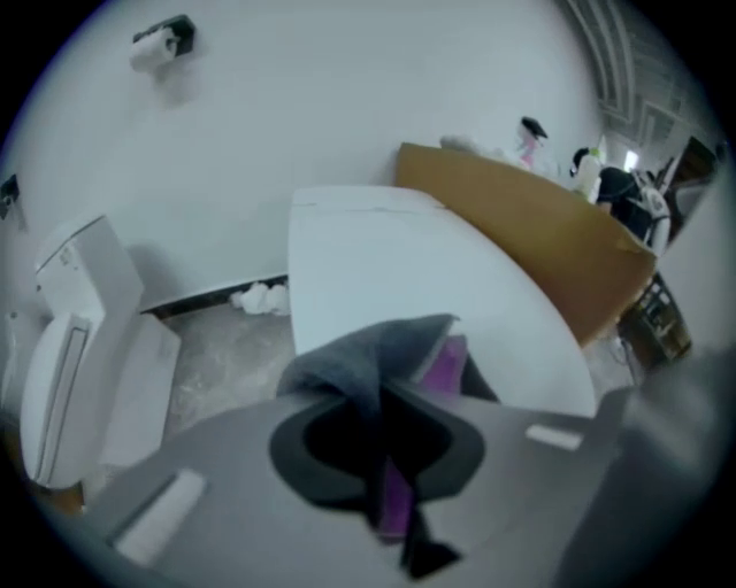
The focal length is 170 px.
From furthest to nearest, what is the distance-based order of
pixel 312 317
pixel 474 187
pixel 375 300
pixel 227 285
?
pixel 227 285
pixel 474 187
pixel 375 300
pixel 312 317

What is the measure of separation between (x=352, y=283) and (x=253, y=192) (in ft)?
1.938

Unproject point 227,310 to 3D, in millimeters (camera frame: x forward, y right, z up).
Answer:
(699, -679, -75)

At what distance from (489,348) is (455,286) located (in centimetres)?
8.7

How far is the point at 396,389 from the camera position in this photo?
0.302ft

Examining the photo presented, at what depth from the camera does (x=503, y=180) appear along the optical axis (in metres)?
0.281

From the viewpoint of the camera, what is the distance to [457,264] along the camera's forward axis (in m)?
0.241

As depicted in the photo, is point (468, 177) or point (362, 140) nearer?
point (468, 177)

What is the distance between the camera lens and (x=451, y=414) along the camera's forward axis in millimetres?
60

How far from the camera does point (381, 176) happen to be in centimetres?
62.1

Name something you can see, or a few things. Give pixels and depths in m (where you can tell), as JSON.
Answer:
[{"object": "lid", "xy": [391, 258], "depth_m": 0.229}, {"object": "cloth", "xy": [375, 351]}]

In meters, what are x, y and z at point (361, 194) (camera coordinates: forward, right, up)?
(0.399, -0.017, 0.253)

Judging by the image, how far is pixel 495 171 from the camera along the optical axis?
291 millimetres

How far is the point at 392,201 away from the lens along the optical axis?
1.281 feet

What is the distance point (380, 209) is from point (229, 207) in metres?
0.547

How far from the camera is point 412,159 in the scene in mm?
512

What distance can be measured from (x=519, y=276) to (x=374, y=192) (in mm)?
389

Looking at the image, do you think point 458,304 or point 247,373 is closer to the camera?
point 458,304
